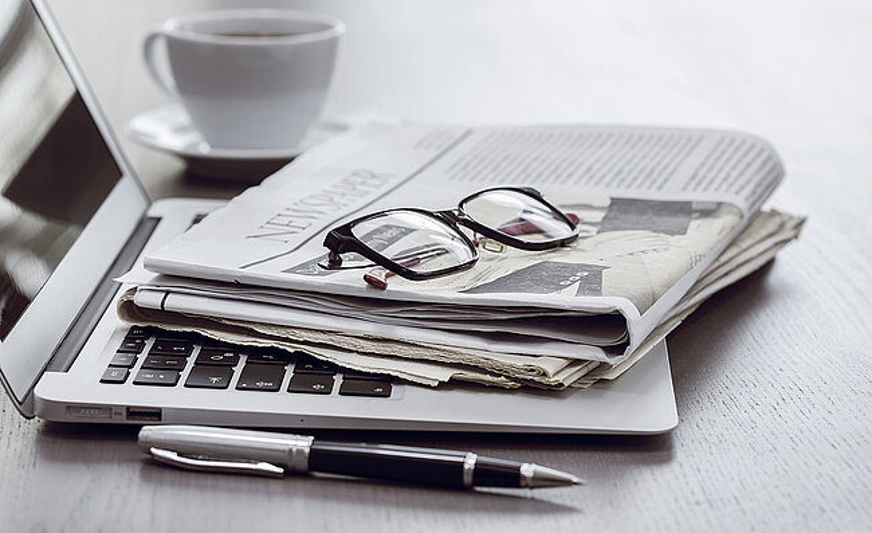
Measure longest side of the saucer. 12.3 cm
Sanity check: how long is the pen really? 15.6 cm
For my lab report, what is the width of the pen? 1.0 cm
